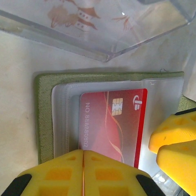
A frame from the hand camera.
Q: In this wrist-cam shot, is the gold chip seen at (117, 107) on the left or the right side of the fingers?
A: right
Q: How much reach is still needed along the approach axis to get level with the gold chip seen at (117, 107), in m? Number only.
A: 0.018
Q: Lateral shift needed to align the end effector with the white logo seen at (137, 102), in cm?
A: 3.7 right
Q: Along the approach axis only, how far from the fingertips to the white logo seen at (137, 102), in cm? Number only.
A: 3.0
